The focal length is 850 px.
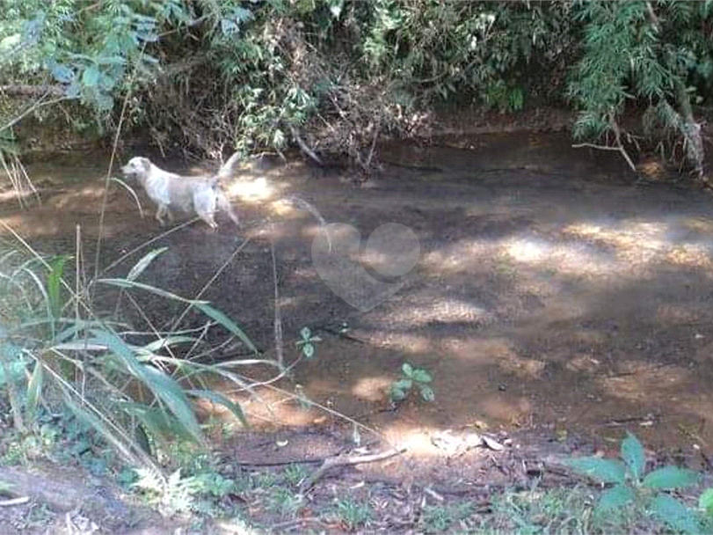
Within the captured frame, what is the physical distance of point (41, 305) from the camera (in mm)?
2987

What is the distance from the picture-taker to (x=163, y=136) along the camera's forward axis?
6348 mm

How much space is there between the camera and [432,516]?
2515mm

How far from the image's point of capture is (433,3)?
19.1 ft

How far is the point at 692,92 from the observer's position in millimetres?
6021

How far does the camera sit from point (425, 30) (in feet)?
19.3

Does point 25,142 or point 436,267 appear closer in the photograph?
point 436,267

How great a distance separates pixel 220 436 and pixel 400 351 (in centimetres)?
100

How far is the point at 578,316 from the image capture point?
407 cm

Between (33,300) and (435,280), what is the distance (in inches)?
82.9

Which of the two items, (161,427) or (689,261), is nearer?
(161,427)

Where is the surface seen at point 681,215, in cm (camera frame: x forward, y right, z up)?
(506, 195, 31)

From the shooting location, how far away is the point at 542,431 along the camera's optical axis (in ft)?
10.7

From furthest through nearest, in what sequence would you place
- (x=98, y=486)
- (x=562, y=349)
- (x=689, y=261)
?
(x=689, y=261) → (x=562, y=349) → (x=98, y=486)

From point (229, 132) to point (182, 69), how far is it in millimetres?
556

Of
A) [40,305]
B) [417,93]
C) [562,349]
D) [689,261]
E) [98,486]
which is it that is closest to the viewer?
[98,486]

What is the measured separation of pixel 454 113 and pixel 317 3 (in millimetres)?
1444

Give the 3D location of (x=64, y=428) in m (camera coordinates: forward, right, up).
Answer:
(2.56, -0.88, -0.49)

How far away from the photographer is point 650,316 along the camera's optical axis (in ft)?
13.2

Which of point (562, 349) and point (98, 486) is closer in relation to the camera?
point (98, 486)

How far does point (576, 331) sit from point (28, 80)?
10.6 ft

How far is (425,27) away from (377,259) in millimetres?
1998

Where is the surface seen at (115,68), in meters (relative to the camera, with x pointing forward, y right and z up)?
(2.89, -0.82, 0.68)
